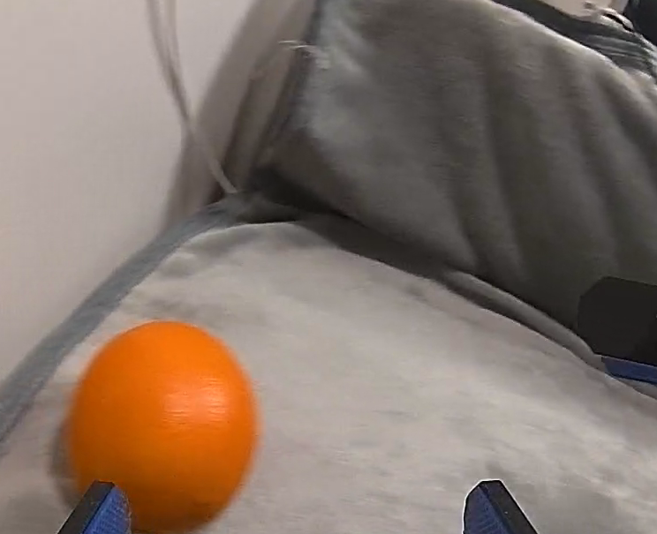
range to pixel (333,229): 14.6 in.
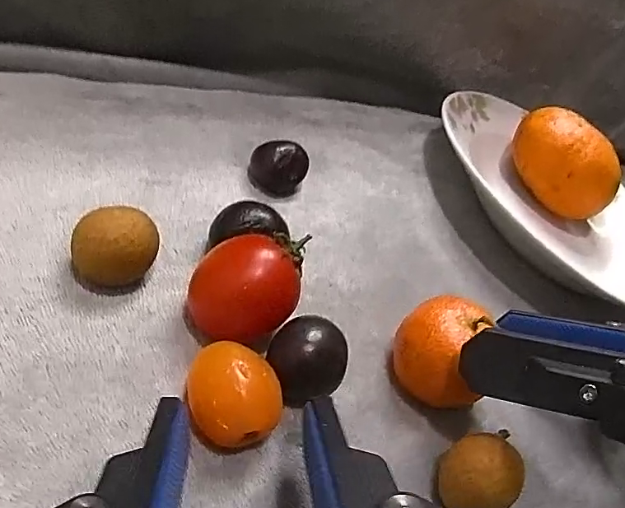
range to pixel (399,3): 9.8 in.
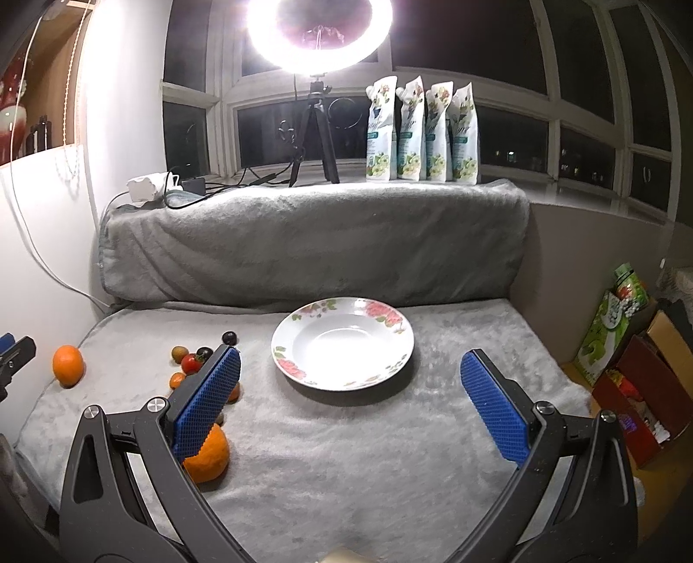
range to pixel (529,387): 9.9 in.
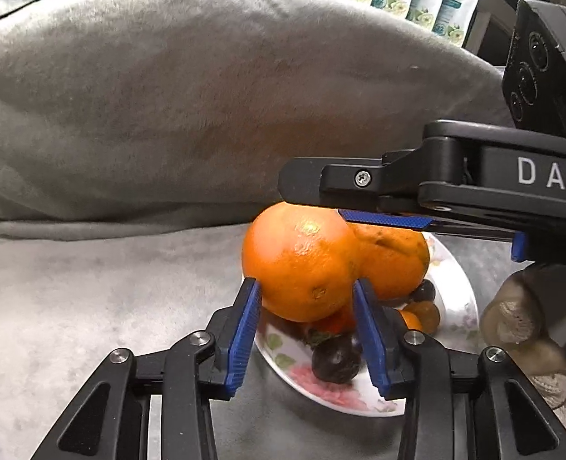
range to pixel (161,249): 8.3 in.
